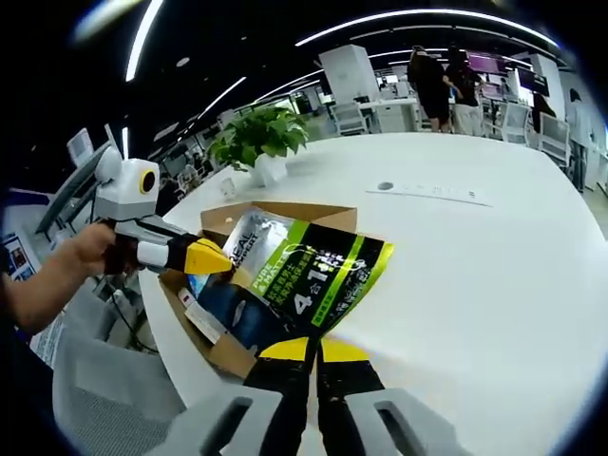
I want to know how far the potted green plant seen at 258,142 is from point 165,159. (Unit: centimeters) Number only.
633.4

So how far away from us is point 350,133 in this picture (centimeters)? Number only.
287.0

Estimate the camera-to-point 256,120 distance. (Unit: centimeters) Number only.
55.6

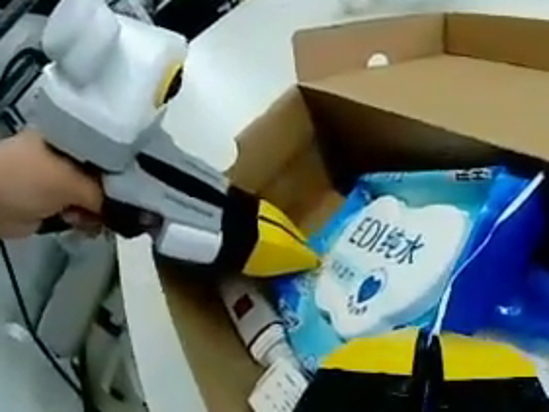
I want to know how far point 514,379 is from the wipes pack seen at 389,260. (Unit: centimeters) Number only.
10.3

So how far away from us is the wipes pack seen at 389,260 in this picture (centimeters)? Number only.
17.2

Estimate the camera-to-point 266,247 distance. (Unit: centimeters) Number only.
22.9

